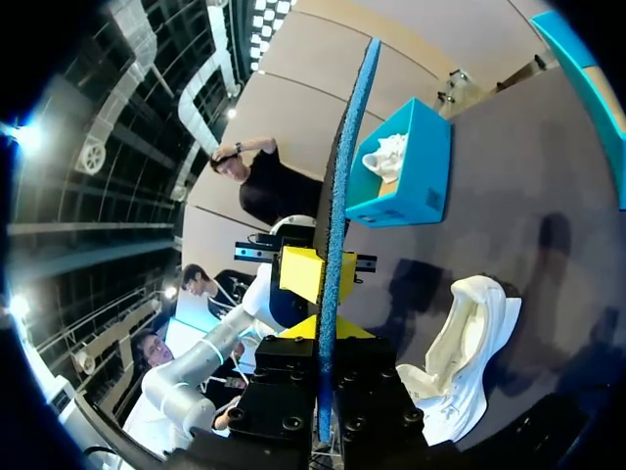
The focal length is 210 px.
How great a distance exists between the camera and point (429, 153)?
1.332 ft

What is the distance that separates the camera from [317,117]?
1670 mm

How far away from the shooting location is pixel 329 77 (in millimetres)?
1510

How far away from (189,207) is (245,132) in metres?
0.839

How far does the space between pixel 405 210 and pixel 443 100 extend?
2.176 m

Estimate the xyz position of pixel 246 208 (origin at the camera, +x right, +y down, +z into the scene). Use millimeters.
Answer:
(-603, -246, 1459)

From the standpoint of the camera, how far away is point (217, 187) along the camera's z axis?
147.4 cm

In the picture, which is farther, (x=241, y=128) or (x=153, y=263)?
(x=153, y=263)

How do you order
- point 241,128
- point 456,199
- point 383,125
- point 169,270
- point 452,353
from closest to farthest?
point 452,353 → point 456,199 → point 383,125 → point 241,128 → point 169,270

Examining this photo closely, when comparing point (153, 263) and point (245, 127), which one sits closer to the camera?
point (245, 127)

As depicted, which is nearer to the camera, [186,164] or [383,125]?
[383,125]

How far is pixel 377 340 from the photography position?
0.267 ft

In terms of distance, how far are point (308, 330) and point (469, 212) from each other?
401 millimetres

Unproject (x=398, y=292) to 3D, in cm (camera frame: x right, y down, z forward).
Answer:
(18.2, 13.1, 49.1)

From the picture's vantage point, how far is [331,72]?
1.485 metres

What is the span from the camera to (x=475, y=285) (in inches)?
7.76

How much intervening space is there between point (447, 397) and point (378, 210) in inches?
17.49

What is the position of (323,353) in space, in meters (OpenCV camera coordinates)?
(-0.002, 0.046, 0.076)

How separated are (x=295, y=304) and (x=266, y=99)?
1.983 m

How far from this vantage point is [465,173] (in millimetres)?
373

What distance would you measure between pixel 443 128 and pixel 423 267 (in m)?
0.370

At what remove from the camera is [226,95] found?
4.169 m

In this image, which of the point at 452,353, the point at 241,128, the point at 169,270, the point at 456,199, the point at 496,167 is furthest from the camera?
the point at 169,270
